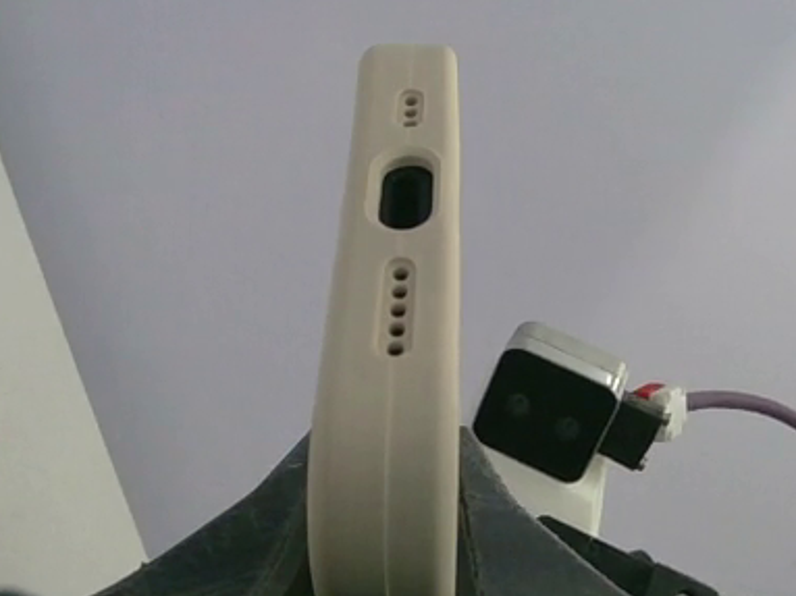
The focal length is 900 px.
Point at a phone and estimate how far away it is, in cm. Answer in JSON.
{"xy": [381, 462], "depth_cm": 7.7}
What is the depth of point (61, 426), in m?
0.687
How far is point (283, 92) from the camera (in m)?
0.812
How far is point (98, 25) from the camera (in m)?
0.816
